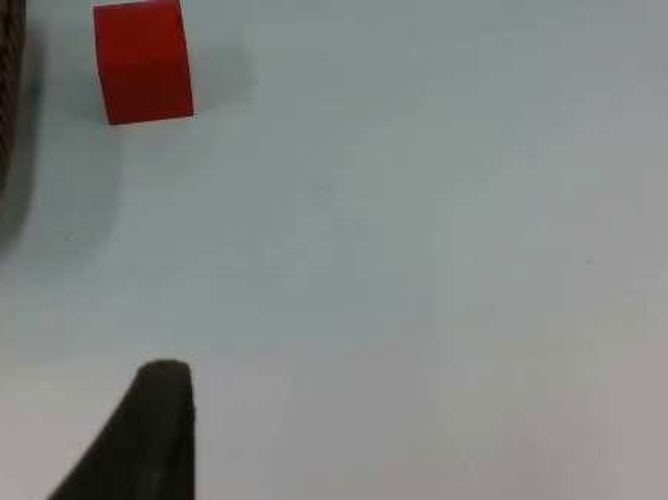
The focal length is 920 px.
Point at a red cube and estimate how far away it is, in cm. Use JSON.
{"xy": [146, 61], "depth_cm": 49.1}
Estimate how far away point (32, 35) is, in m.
0.58
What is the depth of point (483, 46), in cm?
55.7
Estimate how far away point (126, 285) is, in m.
0.46
